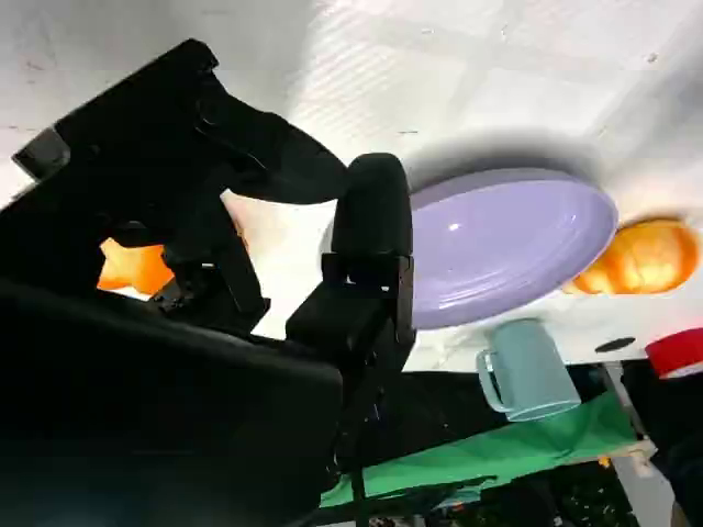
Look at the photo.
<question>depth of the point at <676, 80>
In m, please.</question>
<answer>About 0.213 m.</answer>
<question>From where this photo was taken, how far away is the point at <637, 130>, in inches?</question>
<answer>Roughly 9.4 in from the viewpoint.</answer>
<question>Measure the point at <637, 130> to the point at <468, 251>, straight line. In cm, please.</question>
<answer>Estimated: 13.0 cm.</answer>
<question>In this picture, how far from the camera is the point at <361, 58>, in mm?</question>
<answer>About 176 mm from the camera.</answer>
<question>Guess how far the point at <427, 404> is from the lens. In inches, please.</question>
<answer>About 35.6 in from the camera.</answer>
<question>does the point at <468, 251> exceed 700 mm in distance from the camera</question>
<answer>No.</answer>
